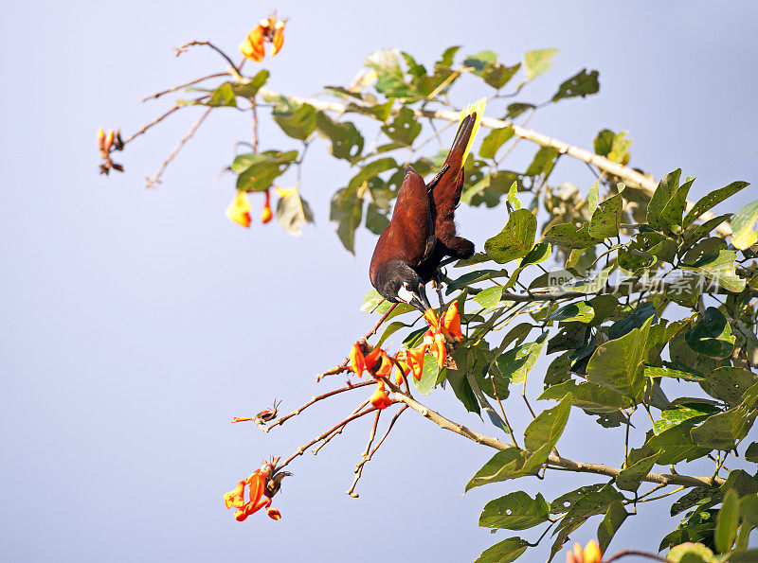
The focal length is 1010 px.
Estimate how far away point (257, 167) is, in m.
2.337
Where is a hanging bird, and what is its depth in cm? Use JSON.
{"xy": [424, 224], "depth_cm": 204.2}
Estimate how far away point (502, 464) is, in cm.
153.0
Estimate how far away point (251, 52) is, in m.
2.287
